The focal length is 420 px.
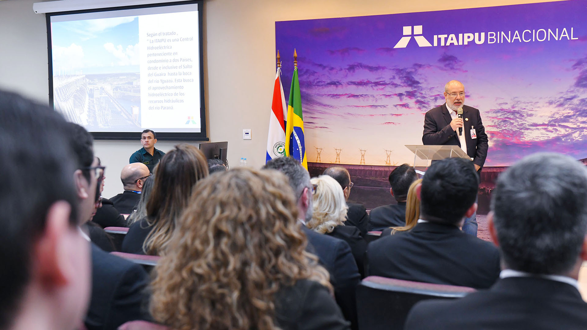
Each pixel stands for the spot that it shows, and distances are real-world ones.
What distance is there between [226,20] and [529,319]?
6.05 meters

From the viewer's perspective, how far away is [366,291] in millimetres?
1479

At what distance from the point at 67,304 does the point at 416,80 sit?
17.9ft

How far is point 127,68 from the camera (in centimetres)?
655

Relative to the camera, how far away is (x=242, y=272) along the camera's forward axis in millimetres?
933

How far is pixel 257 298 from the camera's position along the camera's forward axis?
3.04ft

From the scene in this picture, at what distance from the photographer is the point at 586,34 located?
485cm

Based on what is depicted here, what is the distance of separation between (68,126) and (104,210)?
2.63 meters

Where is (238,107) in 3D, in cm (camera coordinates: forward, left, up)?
(629, 82, 86)

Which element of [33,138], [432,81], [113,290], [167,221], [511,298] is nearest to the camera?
[33,138]

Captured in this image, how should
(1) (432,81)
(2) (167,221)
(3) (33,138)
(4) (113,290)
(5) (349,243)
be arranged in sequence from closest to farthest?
(3) (33,138), (4) (113,290), (2) (167,221), (5) (349,243), (1) (432,81)

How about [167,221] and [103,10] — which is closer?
[167,221]

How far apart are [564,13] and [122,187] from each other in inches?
260

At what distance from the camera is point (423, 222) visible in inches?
69.6

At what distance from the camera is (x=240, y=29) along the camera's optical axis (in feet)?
20.2

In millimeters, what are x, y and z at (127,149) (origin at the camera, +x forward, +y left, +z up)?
(6762, 2654, 242)

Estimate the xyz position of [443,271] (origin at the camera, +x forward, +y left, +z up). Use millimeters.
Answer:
(1639, -579, -411)

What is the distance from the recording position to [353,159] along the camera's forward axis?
19.1 feet

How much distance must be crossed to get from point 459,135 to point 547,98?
1.46m

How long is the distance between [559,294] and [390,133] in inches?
193

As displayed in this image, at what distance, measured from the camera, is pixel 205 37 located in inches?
247

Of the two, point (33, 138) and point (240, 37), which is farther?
point (240, 37)

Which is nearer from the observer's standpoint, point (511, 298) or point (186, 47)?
point (511, 298)
